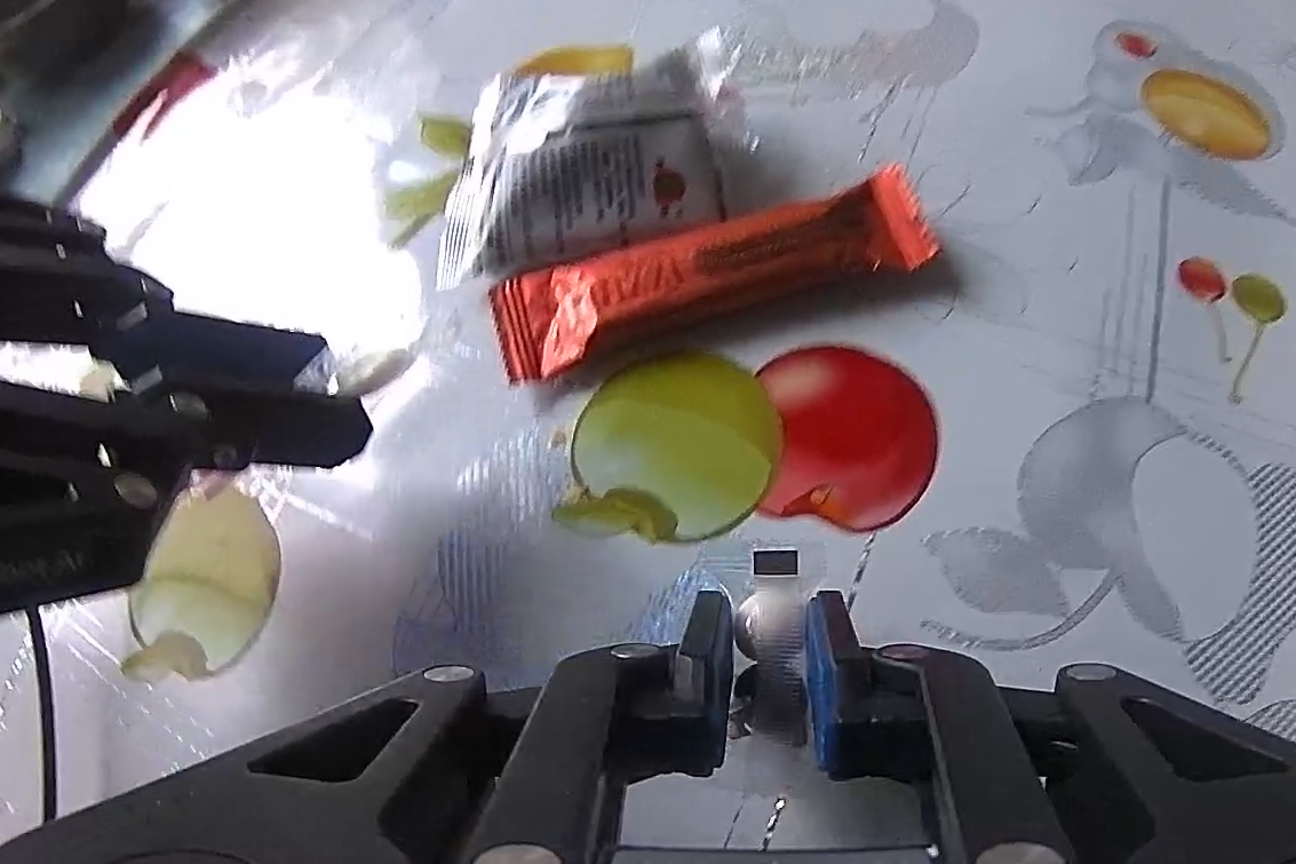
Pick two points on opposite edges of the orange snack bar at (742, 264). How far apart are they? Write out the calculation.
Actual size: about 12.2 cm
Endpoints: (500, 337), (921, 212)
Size in pixels = sqrt((921 - 500)^2 + (337 - 212)^2) = 439 px
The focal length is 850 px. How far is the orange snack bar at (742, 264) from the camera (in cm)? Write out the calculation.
Distance = focal length * actual size / size in pixels = 850 * 12.2 / 439 = 23.6 cm
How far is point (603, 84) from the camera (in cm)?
23.6
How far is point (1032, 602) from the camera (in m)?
0.189
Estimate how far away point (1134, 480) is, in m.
0.204
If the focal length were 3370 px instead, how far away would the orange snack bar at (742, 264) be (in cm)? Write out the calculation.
Distance = focal length * actual size / size in pixels = 3370 * 12.2 / 439 = 93.7 cm
